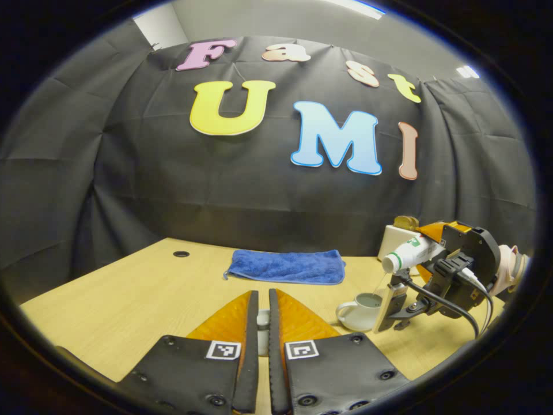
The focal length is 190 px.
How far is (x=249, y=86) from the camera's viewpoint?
2.088ft

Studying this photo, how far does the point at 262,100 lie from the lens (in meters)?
0.644

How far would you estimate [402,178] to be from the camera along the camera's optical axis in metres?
0.725

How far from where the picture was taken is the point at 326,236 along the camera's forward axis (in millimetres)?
733

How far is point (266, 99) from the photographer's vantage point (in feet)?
2.163

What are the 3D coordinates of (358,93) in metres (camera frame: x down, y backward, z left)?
(-0.642, -0.685, -0.416)

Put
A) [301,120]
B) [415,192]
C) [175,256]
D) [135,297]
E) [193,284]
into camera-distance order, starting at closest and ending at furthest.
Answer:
1. [135,297]
2. [193,284]
3. [175,256]
4. [301,120]
5. [415,192]

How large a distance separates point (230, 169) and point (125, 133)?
52.6cm

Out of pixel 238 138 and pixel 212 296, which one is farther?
pixel 238 138

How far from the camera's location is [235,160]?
2.186ft

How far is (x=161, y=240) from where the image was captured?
25.61 inches

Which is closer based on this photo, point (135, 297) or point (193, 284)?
point (135, 297)

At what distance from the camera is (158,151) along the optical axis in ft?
1.932

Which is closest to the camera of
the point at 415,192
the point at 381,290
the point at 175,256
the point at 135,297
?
the point at 135,297

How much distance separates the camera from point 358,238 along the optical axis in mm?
742

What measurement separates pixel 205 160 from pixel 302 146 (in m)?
0.375

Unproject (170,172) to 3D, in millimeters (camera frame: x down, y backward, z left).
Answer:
(-154, -617, 402)

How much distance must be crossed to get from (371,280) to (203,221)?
66.0cm

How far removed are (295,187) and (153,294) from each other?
605mm

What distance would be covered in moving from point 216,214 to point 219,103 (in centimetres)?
51.5

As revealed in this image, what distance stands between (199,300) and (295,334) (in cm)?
33.7

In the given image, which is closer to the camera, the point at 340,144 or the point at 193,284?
the point at 193,284

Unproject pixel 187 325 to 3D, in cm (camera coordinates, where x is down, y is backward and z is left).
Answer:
(23.0, -22.8, 14.8)
